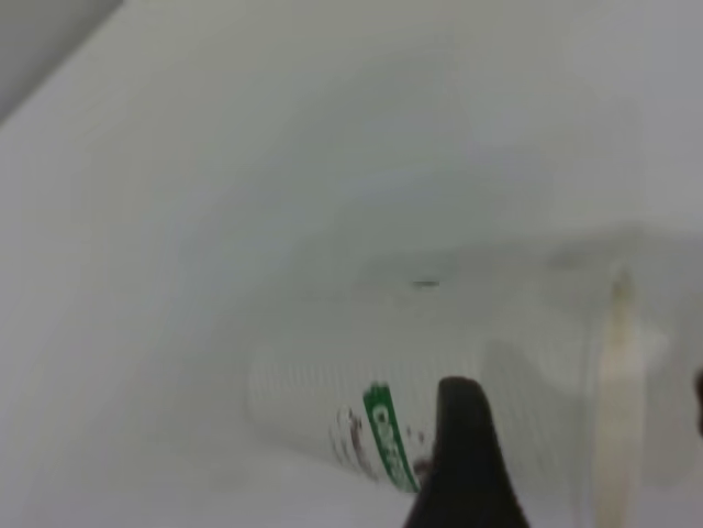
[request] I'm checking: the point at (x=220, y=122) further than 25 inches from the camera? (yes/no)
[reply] No
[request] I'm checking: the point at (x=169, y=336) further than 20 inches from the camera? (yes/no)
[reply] No
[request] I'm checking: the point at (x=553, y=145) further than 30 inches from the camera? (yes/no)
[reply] No
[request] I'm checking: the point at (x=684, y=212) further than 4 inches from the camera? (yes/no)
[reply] Yes
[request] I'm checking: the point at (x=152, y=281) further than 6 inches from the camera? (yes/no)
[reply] Yes
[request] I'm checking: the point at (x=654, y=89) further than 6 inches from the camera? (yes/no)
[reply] Yes
